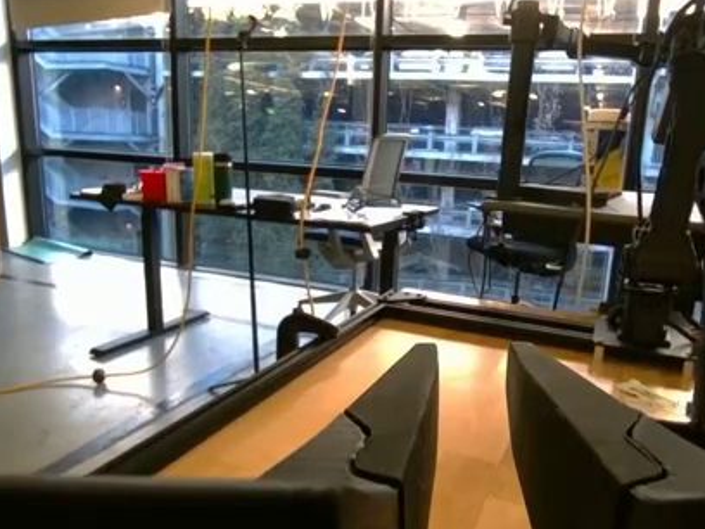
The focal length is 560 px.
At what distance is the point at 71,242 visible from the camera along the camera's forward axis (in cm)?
475.3

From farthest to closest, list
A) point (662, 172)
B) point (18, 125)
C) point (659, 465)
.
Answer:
point (18, 125), point (662, 172), point (659, 465)

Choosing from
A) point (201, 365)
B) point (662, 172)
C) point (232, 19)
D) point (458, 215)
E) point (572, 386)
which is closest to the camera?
point (572, 386)

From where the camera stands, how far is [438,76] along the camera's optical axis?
11.004 ft

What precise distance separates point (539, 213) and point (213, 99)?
3322 millimetres

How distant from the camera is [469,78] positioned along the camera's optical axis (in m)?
3.281

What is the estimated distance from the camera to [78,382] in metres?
2.717

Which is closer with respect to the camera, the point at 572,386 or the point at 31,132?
the point at 572,386

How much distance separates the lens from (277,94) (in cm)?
379.2

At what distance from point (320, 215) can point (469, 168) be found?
4.591ft

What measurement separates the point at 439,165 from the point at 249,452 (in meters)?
3.121

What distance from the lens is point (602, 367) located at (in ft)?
2.231

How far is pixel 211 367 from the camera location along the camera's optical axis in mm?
2925

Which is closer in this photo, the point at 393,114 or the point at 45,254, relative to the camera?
the point at 393,114

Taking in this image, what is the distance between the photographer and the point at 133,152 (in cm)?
434.1

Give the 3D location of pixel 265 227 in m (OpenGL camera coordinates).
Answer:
(-0.576, 0.250, -3.855)

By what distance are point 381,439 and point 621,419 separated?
3.2 centimetres

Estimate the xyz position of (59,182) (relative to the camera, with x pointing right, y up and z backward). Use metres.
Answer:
(-2.313, 0.652, -4.679)

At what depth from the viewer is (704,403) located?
343 millimetres

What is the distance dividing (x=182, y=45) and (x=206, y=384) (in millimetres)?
2483

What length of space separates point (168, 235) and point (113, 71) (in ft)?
4.581

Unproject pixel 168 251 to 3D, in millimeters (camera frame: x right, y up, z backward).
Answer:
(-1223, 86, -3894)

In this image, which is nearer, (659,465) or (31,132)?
(659,465)
